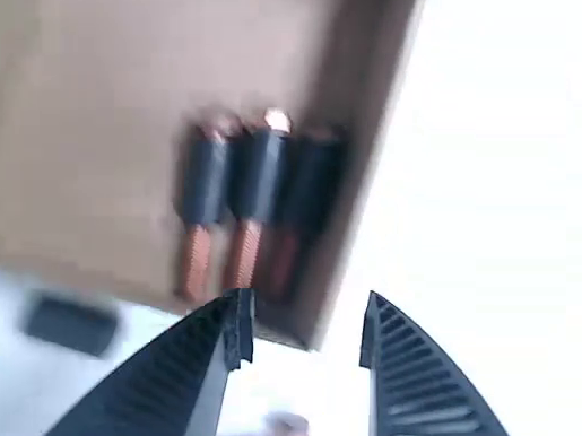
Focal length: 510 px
Input: Tell me by how much the box at x=107, y=98 is farther from the camera than pixel x=321, y=325. Answer in mm. Roughly is fine. Return JSON.
Output: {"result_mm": 56}
Input: Tell me the distance from the viewpoint to pixel x=321, y=263. Answer in mm. Roughly is fine. Return JSON.
Output: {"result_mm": 176}
Input: Between pixel x=321, y=263 and pixel x=321, y=325, how far is it (mm)? Roughly is fine. Return JSON.
Output: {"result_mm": 27}
Input: how far between pixel x=287, y=415 and the box at x=107, y=98
Answer in mm. Roughly is fine. Return JSON.
Output: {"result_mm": 149}
Input: How far does pixel x=345, y=94 lie from the point of view of this shot (mm)? Roughly is fine. Return JSON.
Output: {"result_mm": 214}
Input: Along the viewing direction, how far away is pixel x=320, y=399 (mm)? Roughly is fine. Return JSON.
Output: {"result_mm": 207}
Input: does pixel x=257, y=60 sit further than 87 mm away from the lens
Return JSON.
Output: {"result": true}
